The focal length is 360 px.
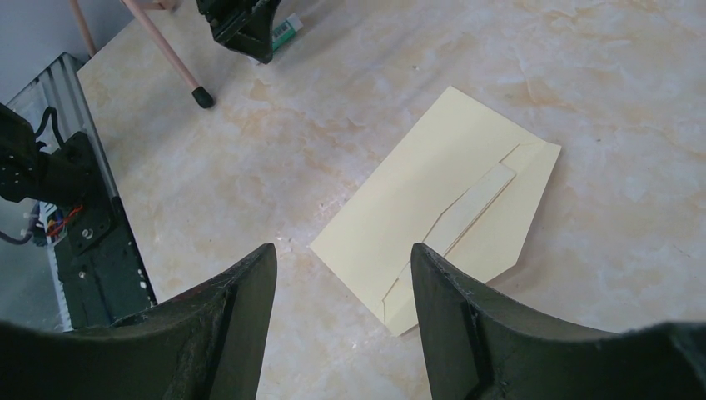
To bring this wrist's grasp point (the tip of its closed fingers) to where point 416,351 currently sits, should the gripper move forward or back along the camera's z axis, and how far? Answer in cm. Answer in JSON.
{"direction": "forward", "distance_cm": 16.0}

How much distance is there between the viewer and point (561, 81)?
33.4cm

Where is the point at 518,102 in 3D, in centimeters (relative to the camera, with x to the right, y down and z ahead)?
(15.8, -9.6, 34.3)

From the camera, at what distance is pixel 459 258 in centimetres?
31.9

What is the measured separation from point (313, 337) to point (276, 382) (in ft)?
0.18

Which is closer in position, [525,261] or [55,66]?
[525,261]

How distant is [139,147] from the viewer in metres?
0.51

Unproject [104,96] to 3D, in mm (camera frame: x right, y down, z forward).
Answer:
(-401, -171, 573)

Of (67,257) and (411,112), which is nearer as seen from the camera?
(411,112)

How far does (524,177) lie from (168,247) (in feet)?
1.32

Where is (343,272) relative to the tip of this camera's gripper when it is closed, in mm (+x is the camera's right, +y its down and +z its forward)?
(-6, 48, 202)

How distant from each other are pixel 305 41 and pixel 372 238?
276 mm

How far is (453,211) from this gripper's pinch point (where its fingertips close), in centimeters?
20.7

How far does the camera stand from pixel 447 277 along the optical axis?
4.16 inches

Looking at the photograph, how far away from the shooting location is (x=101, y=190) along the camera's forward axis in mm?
494

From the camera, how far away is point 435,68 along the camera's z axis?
384 millimetres

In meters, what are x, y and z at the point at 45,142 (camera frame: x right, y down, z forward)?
(-0.499, -0.098, 0.576)

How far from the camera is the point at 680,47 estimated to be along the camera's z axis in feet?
1.01

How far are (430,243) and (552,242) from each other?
3.98 inches

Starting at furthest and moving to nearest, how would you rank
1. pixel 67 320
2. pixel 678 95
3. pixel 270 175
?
pixel 67 320 > pixel 270 175 > pixel 678 95

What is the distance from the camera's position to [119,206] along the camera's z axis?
487 millimetres

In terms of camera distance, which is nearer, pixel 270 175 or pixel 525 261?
pixel 525 261

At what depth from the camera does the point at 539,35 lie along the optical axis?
0.35 metres

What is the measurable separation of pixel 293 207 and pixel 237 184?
8.5cm

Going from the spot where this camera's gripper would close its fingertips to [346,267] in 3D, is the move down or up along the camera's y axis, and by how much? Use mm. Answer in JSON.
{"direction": "down", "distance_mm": 42}

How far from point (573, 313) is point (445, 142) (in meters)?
0.18

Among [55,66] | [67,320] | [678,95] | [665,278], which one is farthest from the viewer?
[55,66]
